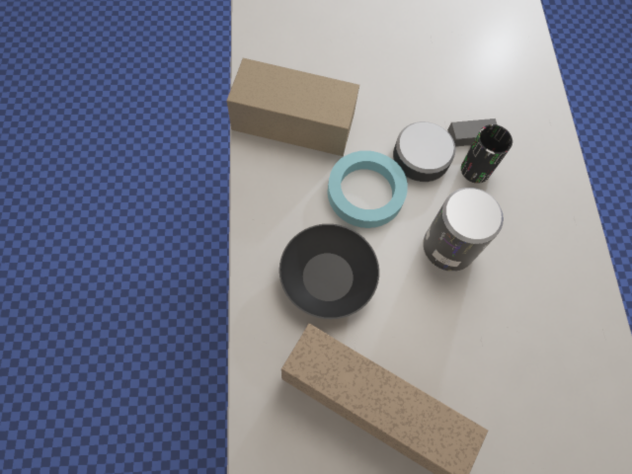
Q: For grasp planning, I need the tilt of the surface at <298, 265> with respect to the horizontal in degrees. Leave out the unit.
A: 41
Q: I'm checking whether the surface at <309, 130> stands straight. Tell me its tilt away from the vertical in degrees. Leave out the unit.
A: 0
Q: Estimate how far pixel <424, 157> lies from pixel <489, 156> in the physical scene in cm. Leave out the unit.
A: 8.8
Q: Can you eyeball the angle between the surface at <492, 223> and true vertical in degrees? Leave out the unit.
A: 90
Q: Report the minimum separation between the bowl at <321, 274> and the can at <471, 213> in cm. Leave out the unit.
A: 7.3
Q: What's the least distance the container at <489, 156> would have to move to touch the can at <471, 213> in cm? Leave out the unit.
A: 7.3
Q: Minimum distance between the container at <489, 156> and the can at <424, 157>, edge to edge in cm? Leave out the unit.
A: 1.6
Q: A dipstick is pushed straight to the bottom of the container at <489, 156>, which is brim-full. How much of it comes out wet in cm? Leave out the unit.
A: 8.1
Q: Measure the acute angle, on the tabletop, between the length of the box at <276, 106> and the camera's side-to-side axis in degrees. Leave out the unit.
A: 14
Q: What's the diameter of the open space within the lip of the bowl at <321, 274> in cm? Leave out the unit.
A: 12.5
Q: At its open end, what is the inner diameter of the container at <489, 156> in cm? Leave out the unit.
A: 4.2
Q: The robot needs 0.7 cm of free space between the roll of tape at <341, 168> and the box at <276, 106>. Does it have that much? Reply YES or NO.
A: YES
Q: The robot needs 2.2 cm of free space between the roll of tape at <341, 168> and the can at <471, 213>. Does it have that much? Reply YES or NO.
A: YES
